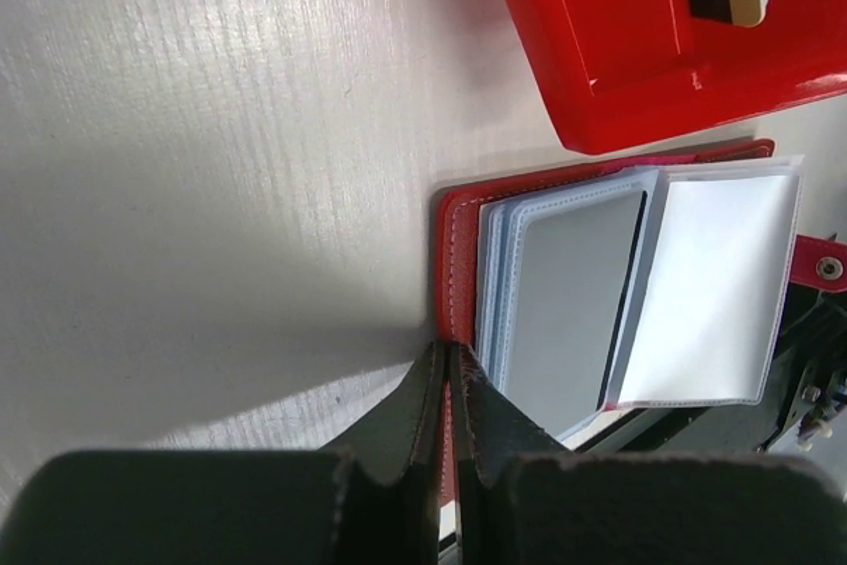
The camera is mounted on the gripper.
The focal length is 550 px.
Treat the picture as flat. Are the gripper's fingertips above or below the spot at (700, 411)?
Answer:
above
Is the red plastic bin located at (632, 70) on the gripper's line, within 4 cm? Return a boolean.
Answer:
false
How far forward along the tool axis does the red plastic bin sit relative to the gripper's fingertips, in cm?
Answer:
1.2 cm
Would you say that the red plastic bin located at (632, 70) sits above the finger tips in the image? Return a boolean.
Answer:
true
